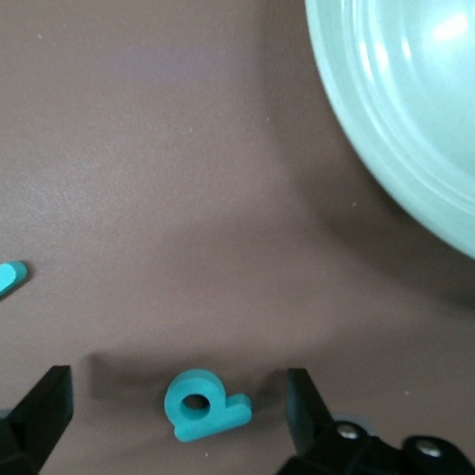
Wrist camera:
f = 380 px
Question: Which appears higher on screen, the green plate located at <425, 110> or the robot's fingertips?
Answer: The green plate located at <425, 110> is higher in the shot.

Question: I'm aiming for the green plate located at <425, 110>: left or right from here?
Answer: I'd say right.

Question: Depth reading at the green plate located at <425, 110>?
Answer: 13.3 cm or so.

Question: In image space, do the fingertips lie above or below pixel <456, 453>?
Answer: The fingertips appear above pixel <456, 453> in the 2D image.

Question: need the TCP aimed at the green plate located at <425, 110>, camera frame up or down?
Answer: The answer is up.

